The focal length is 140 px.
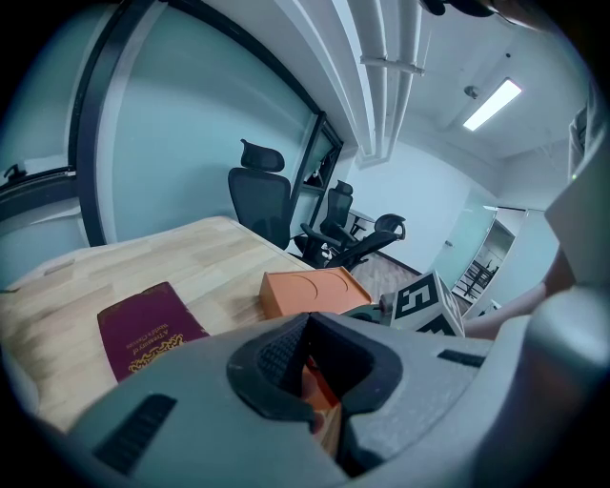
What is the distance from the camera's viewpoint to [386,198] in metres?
2.80

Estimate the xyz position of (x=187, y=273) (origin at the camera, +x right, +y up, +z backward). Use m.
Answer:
(-0.309, -0.076, -0.302)

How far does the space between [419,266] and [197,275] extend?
3842 millimetres

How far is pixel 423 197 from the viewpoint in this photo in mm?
2491

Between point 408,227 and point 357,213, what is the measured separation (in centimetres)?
120.0

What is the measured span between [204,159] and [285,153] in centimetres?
80.9

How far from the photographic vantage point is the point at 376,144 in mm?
2095

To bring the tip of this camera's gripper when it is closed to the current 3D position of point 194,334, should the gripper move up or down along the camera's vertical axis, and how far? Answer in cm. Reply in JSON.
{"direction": "down", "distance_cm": 8.8}

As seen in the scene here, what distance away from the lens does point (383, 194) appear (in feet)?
9.22

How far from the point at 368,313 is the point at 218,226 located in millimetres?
618

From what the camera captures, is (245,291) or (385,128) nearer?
(245,291)

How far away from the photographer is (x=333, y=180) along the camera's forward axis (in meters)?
2.29

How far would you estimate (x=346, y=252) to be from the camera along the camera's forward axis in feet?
3.35

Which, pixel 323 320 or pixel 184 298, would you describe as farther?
pixel 184 298

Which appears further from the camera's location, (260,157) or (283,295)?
(260,157)

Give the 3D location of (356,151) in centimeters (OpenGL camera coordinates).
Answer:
(80.6, 151.3, -204.0)

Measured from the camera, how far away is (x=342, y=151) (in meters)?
2.11

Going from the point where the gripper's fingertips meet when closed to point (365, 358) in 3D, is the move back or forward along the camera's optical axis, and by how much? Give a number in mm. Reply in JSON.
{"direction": "back", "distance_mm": 58}

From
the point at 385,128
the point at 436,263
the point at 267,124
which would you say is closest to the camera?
the point at 267,124

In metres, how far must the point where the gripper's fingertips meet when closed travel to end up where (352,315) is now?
0.15

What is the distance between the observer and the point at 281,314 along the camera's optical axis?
233mm

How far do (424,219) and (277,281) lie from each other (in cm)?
349.3

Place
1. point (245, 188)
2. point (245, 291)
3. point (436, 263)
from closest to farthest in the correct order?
point (245, 291)
point (245, 188)
point (436, 263)

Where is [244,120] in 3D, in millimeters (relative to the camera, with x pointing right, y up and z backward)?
(-424, 830, -746)

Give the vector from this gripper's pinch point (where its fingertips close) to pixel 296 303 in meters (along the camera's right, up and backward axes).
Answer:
(-0.029, -0.066, -0.161)

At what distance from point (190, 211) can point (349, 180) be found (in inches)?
97.37

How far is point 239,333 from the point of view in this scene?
0.229 ft
